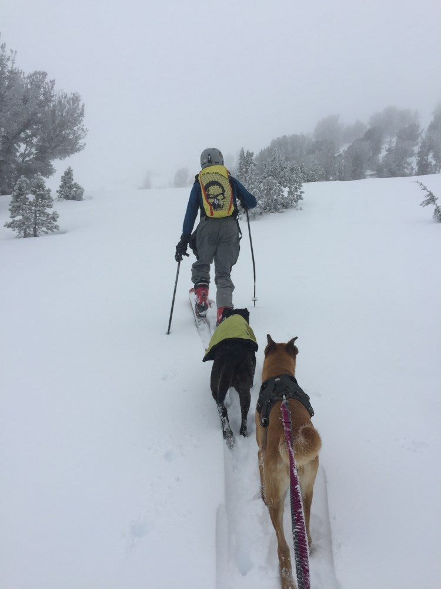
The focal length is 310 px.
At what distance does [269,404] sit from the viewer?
2.10 meters

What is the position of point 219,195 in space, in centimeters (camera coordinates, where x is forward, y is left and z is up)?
(410, 1, 132)

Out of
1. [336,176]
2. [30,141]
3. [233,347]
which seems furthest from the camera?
[336,176]

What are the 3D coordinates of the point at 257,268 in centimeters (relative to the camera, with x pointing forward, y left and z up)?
(714, -86, 60)

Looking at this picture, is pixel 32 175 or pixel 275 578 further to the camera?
pixel 32 175

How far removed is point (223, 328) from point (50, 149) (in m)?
22.6

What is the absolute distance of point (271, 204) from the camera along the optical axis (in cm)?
1285

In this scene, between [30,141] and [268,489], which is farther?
[30,141]

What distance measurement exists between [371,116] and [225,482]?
7807 cm

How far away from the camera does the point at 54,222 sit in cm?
1222

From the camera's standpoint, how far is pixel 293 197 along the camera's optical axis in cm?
1294

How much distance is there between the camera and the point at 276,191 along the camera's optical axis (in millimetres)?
12523

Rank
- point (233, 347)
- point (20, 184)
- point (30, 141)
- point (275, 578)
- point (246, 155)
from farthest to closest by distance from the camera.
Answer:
point (30, 141) > point (246, 155) > point (20, 184) > point (233, 347) > point (275, 578)

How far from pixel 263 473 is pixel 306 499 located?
30 centimetres

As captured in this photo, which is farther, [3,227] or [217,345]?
[3,227]

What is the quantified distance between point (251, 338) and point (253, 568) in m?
1.71

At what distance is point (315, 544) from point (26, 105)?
74.9 feet

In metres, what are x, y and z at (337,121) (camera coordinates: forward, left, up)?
(65.19, -25.00, 36.78)

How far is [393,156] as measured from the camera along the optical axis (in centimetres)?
4006

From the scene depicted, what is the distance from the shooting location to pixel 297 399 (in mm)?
2105

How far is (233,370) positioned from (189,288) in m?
3.71

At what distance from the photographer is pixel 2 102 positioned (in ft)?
53.2

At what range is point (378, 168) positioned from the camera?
3888cm
